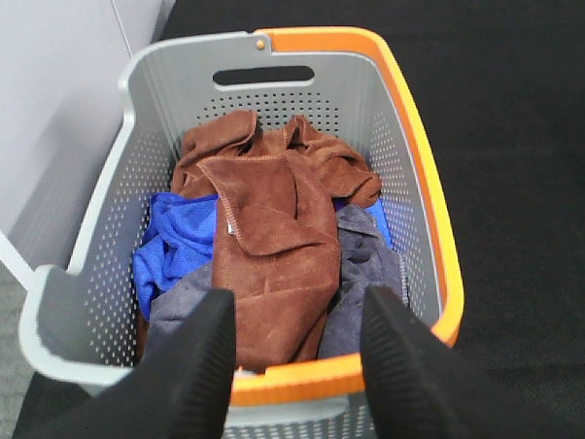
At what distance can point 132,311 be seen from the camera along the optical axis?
449 mm

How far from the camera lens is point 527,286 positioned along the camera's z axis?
0.50m

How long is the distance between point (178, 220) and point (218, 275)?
87 millimetres

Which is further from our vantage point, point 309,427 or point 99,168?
point 99,168

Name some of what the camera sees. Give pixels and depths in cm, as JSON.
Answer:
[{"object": "towel", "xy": [274, 266], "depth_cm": 42.6}, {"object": "perforated grey basket", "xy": [405, 179], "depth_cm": 41.2}, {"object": "darker brown bunched cloth", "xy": [307, 153], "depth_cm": 54.5}, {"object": "blue cloth", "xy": [170, 237], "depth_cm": 46.6}, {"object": "grey cloth", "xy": [365, 266], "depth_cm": 44.2}]

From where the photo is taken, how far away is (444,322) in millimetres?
268

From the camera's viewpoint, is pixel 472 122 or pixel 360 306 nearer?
pixel 360 306

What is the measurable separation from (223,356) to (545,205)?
0.56 meters

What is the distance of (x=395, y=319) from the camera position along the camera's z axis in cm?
9.9

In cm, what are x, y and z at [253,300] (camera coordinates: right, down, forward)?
(-2.9, 5.9, 35.4)

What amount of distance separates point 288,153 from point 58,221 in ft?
0.98

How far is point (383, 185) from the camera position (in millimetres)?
512

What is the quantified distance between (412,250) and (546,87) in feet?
1.58

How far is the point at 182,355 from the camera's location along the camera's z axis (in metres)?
0.09

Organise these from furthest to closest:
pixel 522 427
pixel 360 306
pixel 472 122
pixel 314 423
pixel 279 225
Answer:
pixel 472 122 > pixel 279 225 > pixel 360 306 > pixel 314 423 > pixel 522 427

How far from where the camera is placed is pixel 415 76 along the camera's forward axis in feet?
2.50

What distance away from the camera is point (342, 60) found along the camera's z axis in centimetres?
51.5

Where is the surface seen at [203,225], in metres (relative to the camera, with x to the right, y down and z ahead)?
(-0.089, 0.006, 0.480)
